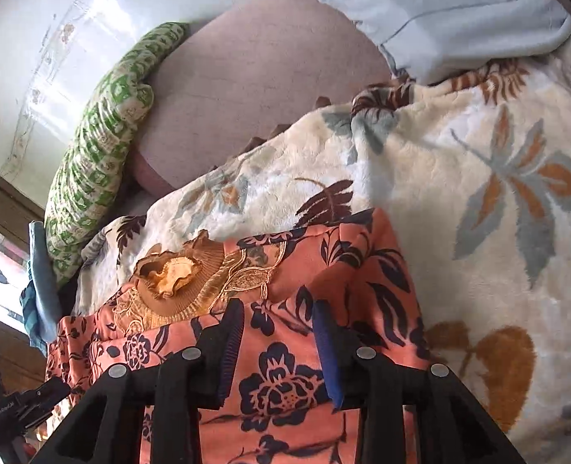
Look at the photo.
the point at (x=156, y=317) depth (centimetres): 25
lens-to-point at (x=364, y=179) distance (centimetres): 20
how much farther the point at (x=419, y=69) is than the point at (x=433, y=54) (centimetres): 3
